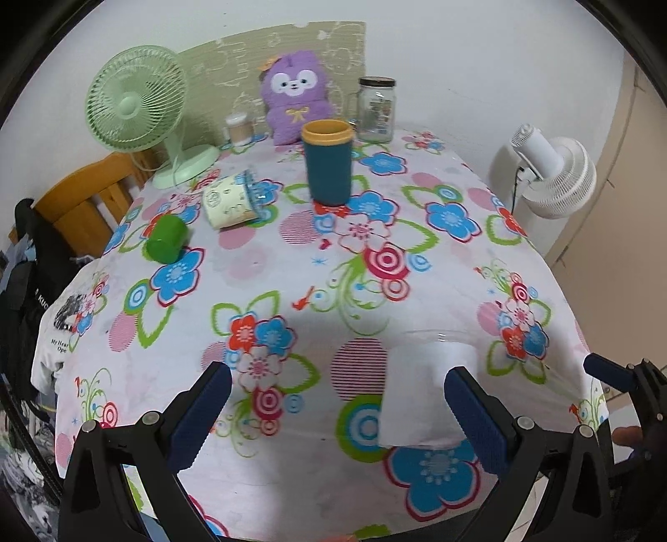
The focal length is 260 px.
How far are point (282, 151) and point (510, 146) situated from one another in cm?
73.1

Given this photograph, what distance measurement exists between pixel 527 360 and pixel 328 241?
258 mm

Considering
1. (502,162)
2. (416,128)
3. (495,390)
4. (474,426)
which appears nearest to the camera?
(474,426)

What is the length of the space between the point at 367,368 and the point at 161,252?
285mm

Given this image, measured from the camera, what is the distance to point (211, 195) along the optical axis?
27.5cm

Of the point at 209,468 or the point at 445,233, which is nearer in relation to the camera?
the point at 209,468

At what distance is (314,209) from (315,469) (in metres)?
0.297

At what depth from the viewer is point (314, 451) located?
0.561 ft

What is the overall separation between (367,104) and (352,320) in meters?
0.428

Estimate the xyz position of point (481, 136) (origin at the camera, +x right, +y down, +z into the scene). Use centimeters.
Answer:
(44.4, -47.0, 58.2)

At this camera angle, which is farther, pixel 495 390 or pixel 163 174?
pixel 163 174

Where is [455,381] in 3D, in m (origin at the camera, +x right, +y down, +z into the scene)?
(0.051, 0.039, 0.097)

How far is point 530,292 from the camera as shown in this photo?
243 millimetres

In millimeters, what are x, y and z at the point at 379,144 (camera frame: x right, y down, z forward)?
(90, -301, 460)

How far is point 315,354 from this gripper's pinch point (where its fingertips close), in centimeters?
9.3

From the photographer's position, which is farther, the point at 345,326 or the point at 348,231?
the point at 348,231

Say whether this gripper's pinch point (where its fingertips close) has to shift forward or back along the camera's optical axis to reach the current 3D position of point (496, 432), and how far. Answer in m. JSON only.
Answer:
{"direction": "back", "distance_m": 0.069}

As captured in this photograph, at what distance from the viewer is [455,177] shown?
0.385 metres

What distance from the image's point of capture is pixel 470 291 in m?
0.249

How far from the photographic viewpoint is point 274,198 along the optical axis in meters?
0.357

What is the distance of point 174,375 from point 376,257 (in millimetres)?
249

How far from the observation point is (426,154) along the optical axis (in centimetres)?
43.6

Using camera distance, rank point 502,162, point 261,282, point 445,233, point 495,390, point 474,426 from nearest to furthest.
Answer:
point 474,426 → point 495,390 → point 261,282 → point 445,233 → point 502,162

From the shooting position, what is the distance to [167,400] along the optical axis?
0.631 feet

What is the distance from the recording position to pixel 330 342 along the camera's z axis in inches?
8.87

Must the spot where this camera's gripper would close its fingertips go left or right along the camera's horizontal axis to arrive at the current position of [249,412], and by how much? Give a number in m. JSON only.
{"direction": "left", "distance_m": 0.072}

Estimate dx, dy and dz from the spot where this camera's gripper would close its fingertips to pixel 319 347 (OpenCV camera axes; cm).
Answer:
(-1.4, 1.4, 9.3)
